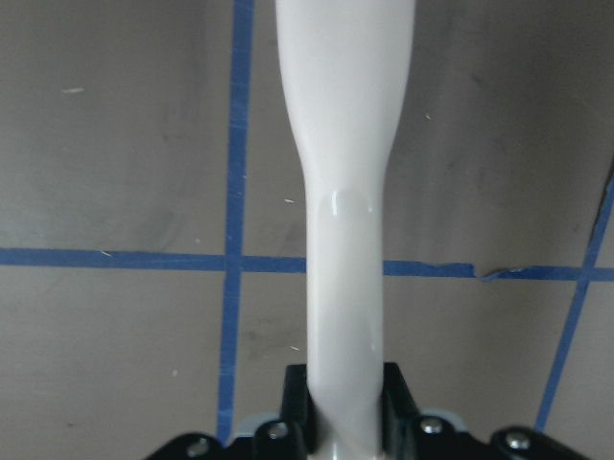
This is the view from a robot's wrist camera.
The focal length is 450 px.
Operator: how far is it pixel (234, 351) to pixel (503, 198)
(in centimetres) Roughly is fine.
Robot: Around 19 centimetres.
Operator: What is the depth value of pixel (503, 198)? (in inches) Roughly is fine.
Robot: Around 11 inches.
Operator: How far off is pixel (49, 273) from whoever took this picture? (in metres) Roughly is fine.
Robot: Around 0.24 metres.
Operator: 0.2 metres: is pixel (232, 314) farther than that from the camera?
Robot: Yes.
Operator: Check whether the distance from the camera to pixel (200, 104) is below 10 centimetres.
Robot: No.
